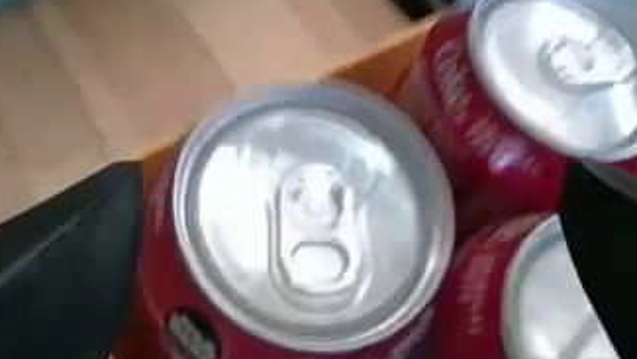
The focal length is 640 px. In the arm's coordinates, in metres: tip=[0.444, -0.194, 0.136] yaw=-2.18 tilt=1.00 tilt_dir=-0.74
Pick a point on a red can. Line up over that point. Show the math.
Red can: at (296, 230)
Where the gripper would land: (341, 235)
Error right in the image ~ -0.009 m
Error up in the image ~ 0.001 m
Image right, in the arm's axes = (cos(yaw), sin(yaw)) = (cos(-2.18), sin(-2.18)) = (-0.572, -0.820)
Image up, in the arm's axes = (-sin(yaw), cos(yaw)) = (0.820, -0.572)
Move = error right * image right + error up * image up = -0.009 * (-0.572, -0.820) + 0.001 * (0.820, -0.572) = (0.006, 0.007) m
Goal = tip + move = (0.444, -0.194) + (0.006, 0.007) = (0.450, -0.187) m
Length of the move = sqrt(0.006**2 + 0.007**2) = 0.009 m
Lined up before moving (within 0.02 m)? 0.009 < 0.02, so yes
